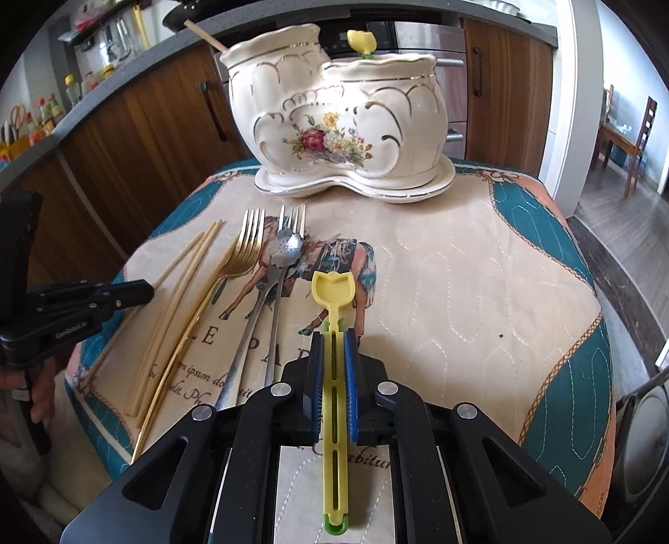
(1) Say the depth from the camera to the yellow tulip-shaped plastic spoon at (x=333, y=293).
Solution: 14.7 cm
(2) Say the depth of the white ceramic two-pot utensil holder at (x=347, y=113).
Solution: 14.1 cm
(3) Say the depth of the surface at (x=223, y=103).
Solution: 41.7 cm
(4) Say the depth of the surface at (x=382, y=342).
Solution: 12.8 cm
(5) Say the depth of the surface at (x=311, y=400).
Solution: 7.6 cm
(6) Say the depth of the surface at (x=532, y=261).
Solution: 13.9 cm
